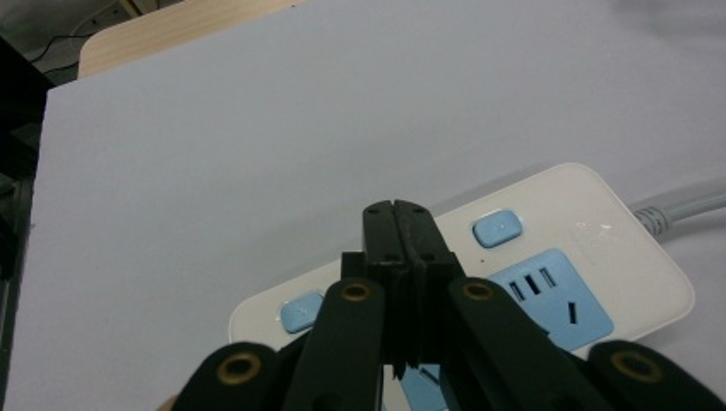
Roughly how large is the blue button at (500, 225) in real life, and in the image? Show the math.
Physical size ≈ 1.9 cm
Endpoints: (476, 237), (518, 218)
Apparent size = √((518 - 476)² + (237 - 218)²) = 46 px
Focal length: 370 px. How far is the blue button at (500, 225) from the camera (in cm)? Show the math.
Distance from the camera = focal length × physical size / apparent size = 370 × 1.9 / 46 = 15.3 cm
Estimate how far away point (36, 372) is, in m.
0.181
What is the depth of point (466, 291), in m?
0.072
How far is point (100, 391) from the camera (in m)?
0.173
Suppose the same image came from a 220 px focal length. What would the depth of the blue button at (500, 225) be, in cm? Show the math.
Distance from the camera = focal length × physical size / apparent size = 220 × 1.9 / 46 = 9.1 cm
